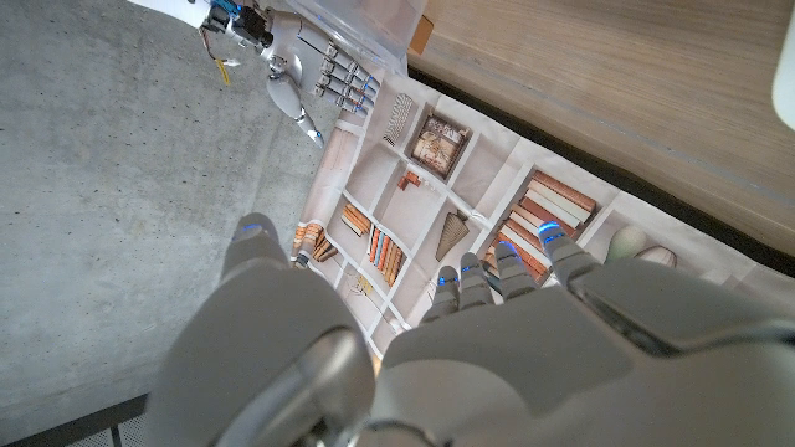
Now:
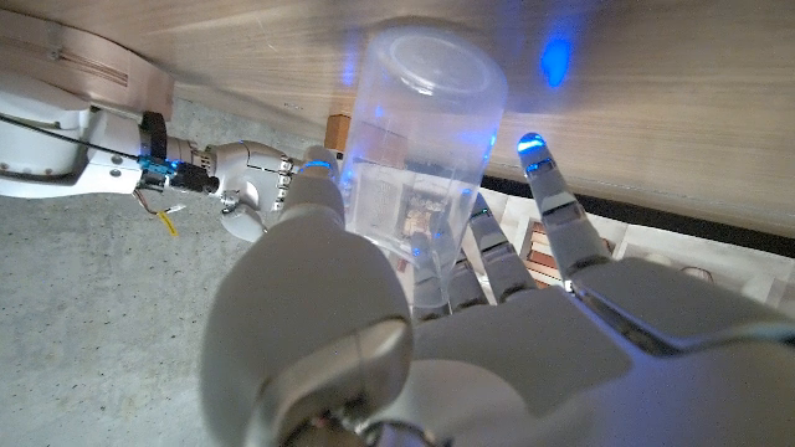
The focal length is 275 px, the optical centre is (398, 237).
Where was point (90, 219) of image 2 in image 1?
[124, 35]
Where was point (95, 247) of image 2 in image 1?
[126, 66]
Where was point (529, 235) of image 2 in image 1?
[527, 181]
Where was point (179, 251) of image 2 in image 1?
[201, 101]
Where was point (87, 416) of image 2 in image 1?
[103, 222]
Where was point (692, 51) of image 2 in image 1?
out of view
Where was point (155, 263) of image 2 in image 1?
[178, 105]
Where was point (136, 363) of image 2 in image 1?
[149, 192]
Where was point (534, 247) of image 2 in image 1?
[528, 194]
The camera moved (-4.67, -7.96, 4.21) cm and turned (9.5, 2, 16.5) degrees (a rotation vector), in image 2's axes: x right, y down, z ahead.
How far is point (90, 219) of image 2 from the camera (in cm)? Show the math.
In image 1: (124, 35)
Lens distortion: small, but non-square pixels can throw off triangulation
Estimated depth ~ 58.2 cm
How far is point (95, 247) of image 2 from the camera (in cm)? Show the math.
In image 1: (126, 66)
Lens distortion: small, but non-square pixels can throw off triangulation
Estimated depth ~ 60.0 cm
